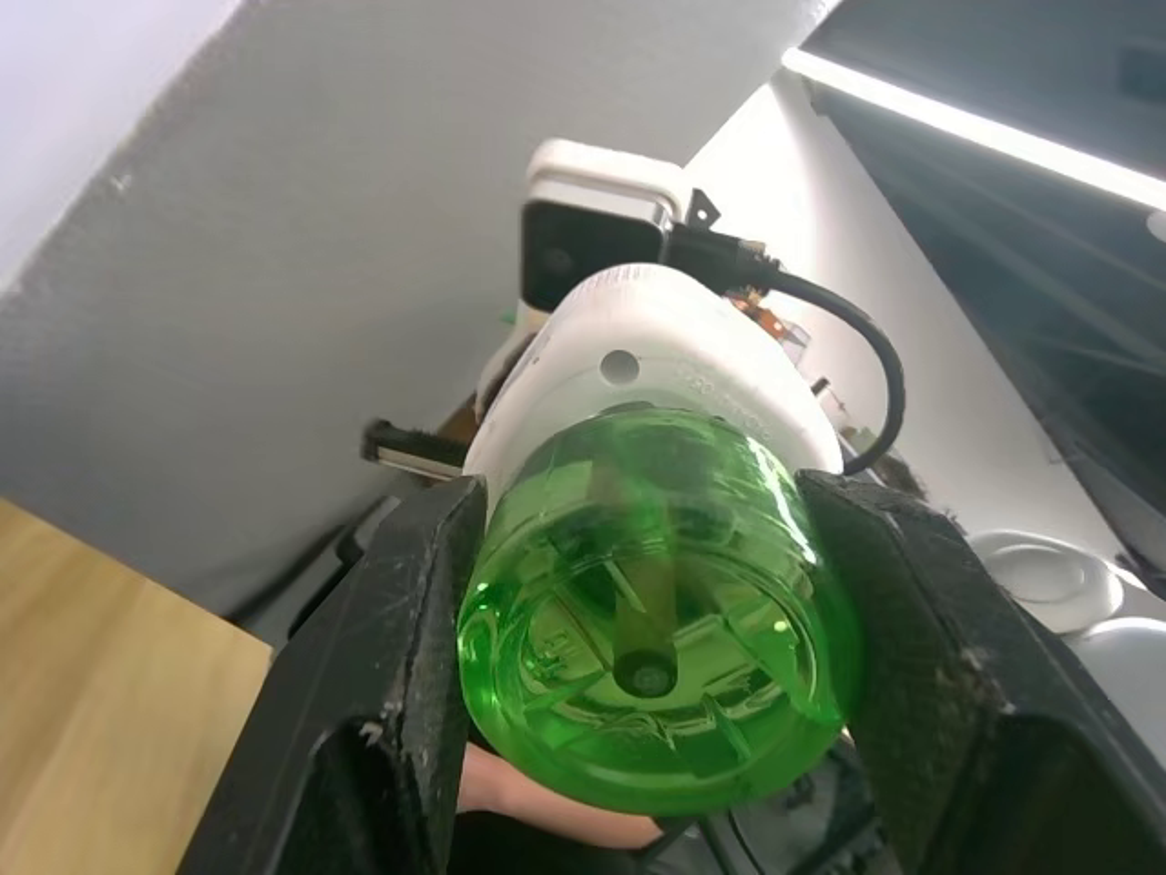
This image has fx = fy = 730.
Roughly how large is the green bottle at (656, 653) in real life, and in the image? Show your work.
Real size: about 5.1 cm
Edges: (605, 808), (732, 426)
Size in pixels = sqrt((732 - 605)^2 + (808 - 426)^2) = 403 px
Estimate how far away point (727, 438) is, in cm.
9.7
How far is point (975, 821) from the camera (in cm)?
6.3
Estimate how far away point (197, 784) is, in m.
0.408
